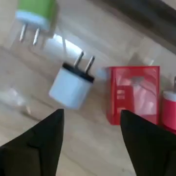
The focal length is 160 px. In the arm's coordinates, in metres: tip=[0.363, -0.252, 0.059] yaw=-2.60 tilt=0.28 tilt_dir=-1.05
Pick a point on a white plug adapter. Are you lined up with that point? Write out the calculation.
White plug adapter: pixel (73, 85)
Spot straight below the gripper: (87, 101)
Gap right in the picture: about -0.014 m
Gap up in the picture: about 0.019 m
Picture right, in the arm's axes = (cos(yaw), sin(yaw)) = (cos(-2.60), sin(-2.60)) = (-0.857, -0.516)
Picture up, in the arm's axes = (-sin(yaw), cos(yaw)) = (0.516, -0.857)
Move = gap right * picture right + gap up * picture up = -0.014 * (-0.857, -0.516) + 0.019 * (0.516, -0.857) = (0.022, -0.009) m
New position = tip + move = (0.363, -0.252) + (0.022, -0.009) = (0.385, -0.261) m
Length of the move = sqrt(0.022^2 + (-0.009)^2) = 0.024 m
Lined up (within 0.02 m)? 0.024 >= 0.02, so no
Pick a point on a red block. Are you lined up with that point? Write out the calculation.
Red block: pixel (133, 95)
Spot straight below the gripper: (87, 101)
Gap right in the picture: about 0.040 m
Gap up in the picture: about 0.010 m
Picture right, in the arm's axes = (cos(yaw), sin(yaw)) = (cos(-2.60), sin(-2.60)) = (-0.857, -0.516)
Picture up, in the arm's axes = (-sin(yaw), cos(yaw)) = (0.516, -0.857)
Move = gap right * picture right + gap up * picture up = 0.040 * (-0.857, -0.516) + 0.010 * (0.516, -0.857) = (-0.029, -0.029) m
New position = tip + move = (0.363, -0.252) + (-0.029, -0.029) = (0.334, -0.281) m
Length of the move = sqrt((-0.029)^2 + (-0.029)^2) = 0.041 m
Lined up (within 0.02 m)? 0.041 >= 0.02, so no
